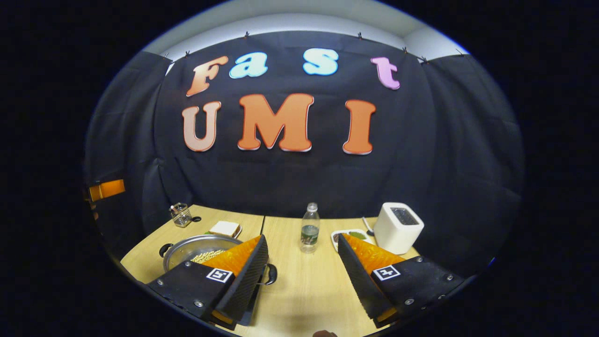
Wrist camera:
Query: Which is nearer to the camera, would you say: the pot at (196, 248) or the wooden table at (299, 285)?
[1] the pot [2] the wooden table
Result: 2
Query: Work out which of the surface at (287, 267) and the surface at (233, 147) is closer to the camera.
[1] the surface at (287, 267) [2] the surface at (233, 147)
Result: 1
Query: What distance separates the surface at (293, 92) from the camera?
[1] 124 millimeters [2] 263 millimeters [3] 1184 millimeters [4] 558 millimeters
Result: 4
Query: Determine the distance from the wooden table at (299, 285) to the pot at (196, 248).
[1] 305 millimeters [2] 621 millimeters
Result: 1
